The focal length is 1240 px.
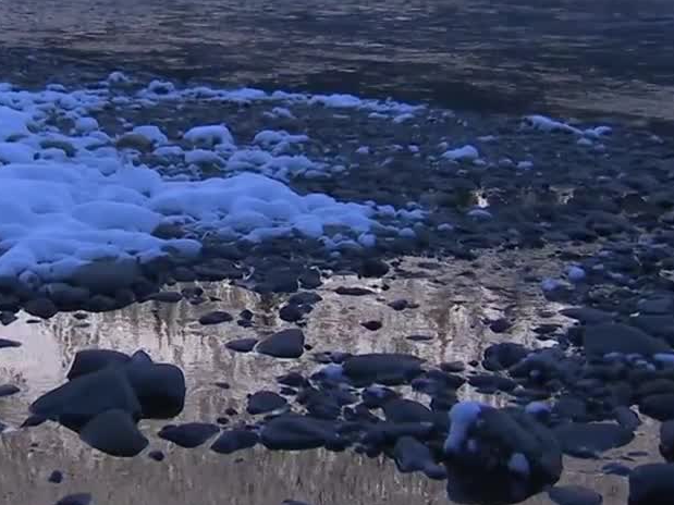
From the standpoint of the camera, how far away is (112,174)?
853cm

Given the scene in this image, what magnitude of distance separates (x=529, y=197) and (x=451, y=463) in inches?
172

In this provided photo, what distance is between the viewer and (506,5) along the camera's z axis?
83.6ft

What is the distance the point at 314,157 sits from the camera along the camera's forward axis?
31.9 feet

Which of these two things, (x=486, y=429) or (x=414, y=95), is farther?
(x=414, y=95)

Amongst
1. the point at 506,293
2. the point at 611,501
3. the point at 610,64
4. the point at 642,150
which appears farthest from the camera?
the point at 610,64

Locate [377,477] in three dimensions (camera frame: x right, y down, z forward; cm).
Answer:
(15, 83, 457)

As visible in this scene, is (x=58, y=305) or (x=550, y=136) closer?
(x=58, y=305)

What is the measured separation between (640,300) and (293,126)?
16.7ft

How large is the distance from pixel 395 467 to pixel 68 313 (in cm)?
228

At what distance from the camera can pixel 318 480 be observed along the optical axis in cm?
455

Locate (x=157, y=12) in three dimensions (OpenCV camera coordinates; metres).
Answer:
(-3.25, -4.35, 22.32)

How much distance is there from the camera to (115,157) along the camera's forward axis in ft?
29.9

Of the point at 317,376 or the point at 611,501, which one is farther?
the point at 317,376

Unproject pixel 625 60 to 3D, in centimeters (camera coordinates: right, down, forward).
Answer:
(388, -259, 1703)

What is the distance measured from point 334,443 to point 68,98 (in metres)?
7.58

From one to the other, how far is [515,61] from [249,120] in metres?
6.41

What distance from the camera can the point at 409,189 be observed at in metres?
8.74

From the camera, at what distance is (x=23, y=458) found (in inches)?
182

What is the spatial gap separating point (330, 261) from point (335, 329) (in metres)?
1.13

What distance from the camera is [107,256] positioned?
6.87 m

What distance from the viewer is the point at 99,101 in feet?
38.2

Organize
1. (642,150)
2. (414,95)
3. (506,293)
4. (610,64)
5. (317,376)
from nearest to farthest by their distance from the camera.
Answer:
(317,376)
(506,293)
(642,150)
(414,95)
(610,64)
